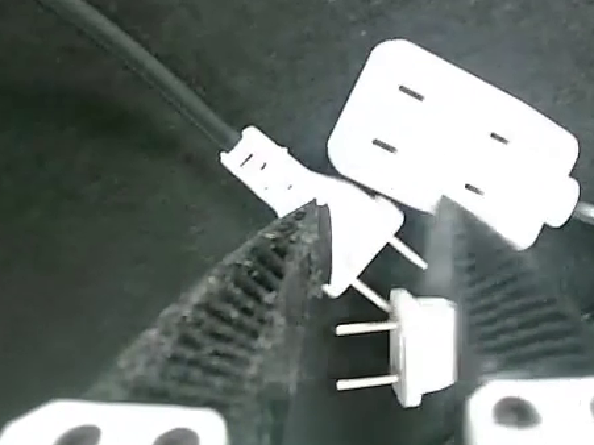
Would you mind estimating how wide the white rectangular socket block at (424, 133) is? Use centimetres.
roughly 2.9 centimetres
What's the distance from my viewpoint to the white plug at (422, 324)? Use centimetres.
roughly 12.9 centimetres
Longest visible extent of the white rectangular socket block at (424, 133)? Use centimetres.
roughly 5.4 centimetres
